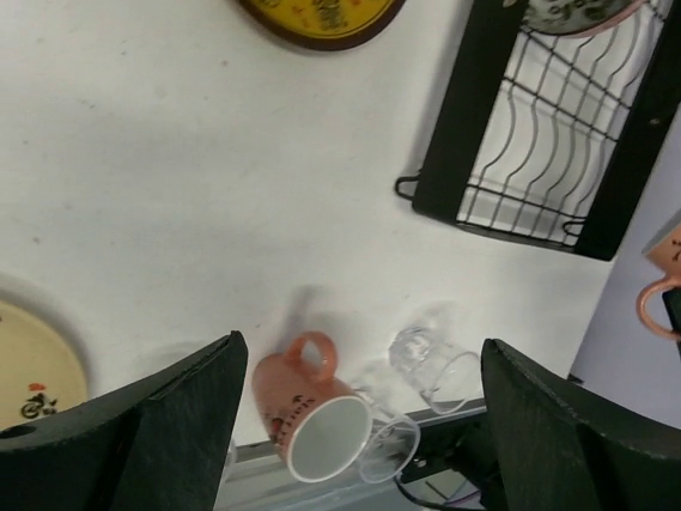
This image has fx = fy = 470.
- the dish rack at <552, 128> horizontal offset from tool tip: 17 cm to the right
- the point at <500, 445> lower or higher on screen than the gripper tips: lower
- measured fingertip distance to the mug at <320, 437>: 22 cm
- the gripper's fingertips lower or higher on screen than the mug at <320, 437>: higher
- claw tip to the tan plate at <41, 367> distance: 22 cm
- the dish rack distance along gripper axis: 34 cm
